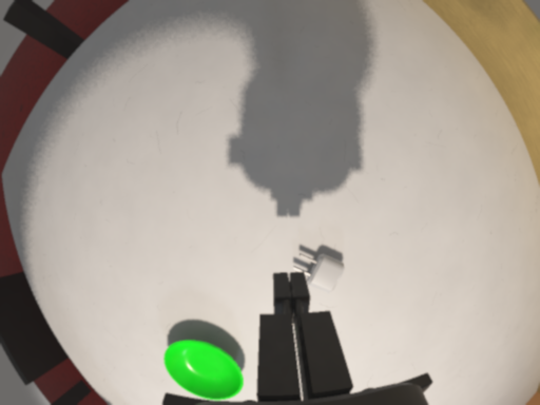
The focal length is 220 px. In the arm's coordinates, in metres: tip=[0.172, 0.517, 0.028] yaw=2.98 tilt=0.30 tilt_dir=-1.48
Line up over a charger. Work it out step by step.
Charger: at (323, 272)
Spot straight below the gripper: (288, 258)
Offset right in the picture ≈ 0.030 m
Offset up in the picture ≈ -0.010 m
Picture right, in the arm's axes = (cos(yaw), sin(yaw)) = (cos(2.98), sin(2.98)) = (-0.987, 0.161)
Picture up, in the arm's axes = (-sin(yaw), cos(yaw)) = (-0.161, -0.987)
Move = offset right × picture right + offset up × picture up = 0.030 × (-0.987, 0.161) + (-0.010) × (-0.161, -0.987) = (-0.028, 0.015) m
Target = tip + move = (0.172, 0.517) + (-0.028, 0.015) = (0.144, 0.532) m
Distance to move = √((-0.028)² + 0.015²) = 0.032 m
Lined up to begin with (within 0.02 m)? 0.032 ≥ 0.02, so no
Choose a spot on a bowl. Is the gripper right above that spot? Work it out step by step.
Bowl: at (204, 369)
Spot straight below the gripper: (288, 258)
Offset right in the picture ≈ -0.096 m
Offset up in the picture ≈ -0.143 m
Picture right, in the arm's axes = (cos(yaw), sin(yaw)) = (cos(2.98), sin(2.98)) = (-0.987, 0.161)
Picture up, in the arm's axes = (-sin(yaw), cos(yaw)) = (-0.161, -0.987)
Move = offset right × picture right + offset up × picture up = -0.096 × (-0.987, 0.161) + (-0.143) × (-0.161, -0.987) = (0.118, 0.126) m
Target = tip + move = (0.172, 0.517) + (0.118, 0.126) = (0.290, 0.643) m
Distance to move = √(0.118² + 0.126²) = 0.173 m
Lined up (within 0.02 m)? 0.173 ≥ 0.02, so no
